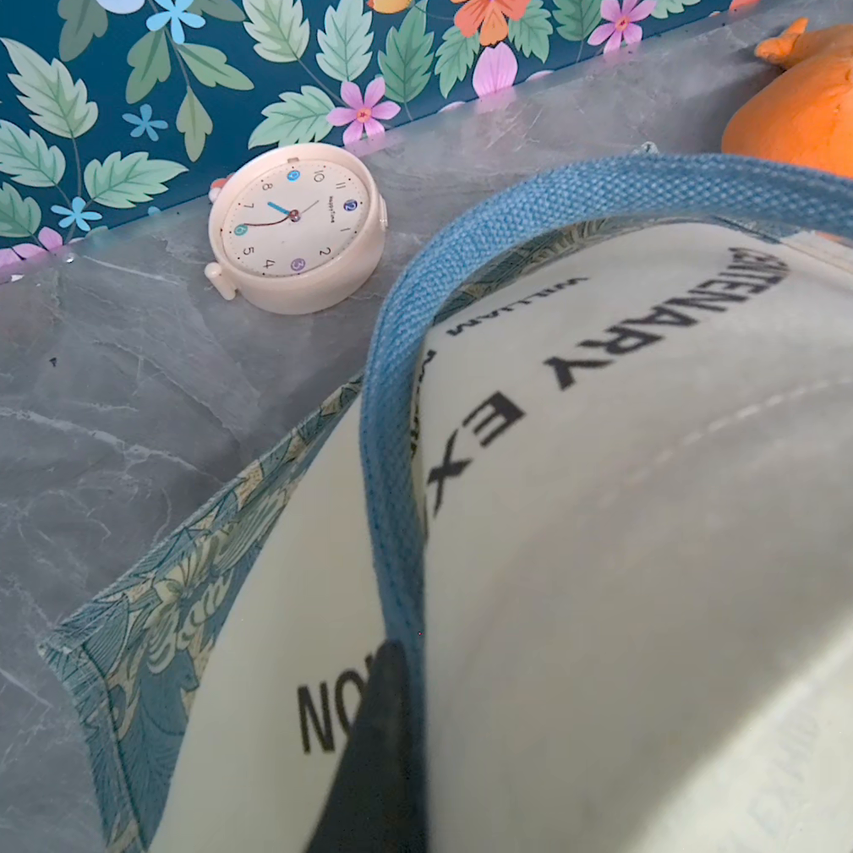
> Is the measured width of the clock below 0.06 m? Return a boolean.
false
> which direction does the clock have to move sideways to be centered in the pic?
right
